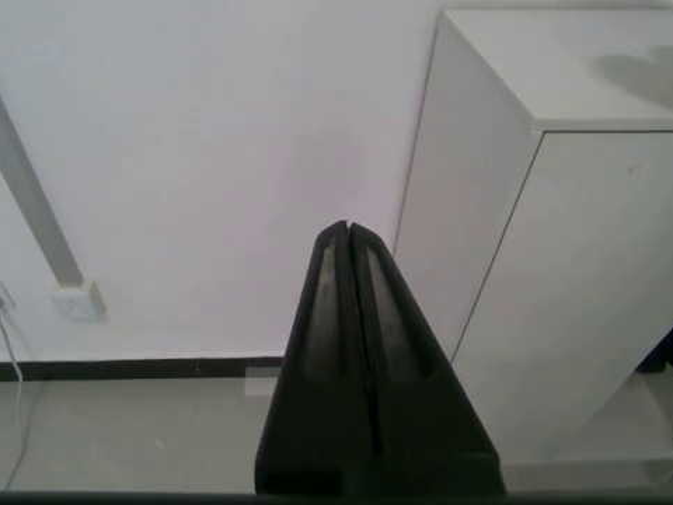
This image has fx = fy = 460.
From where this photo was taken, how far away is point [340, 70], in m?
Estimated at 0.528 m.

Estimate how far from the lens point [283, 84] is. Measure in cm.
The depth is 53.4 cm.

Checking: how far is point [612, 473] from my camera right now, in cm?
84.0 cm from the camera.

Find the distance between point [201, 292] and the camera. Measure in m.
That's 0.760 m.

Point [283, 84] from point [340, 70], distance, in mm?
Roughly 67 mm.

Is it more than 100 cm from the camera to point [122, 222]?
no

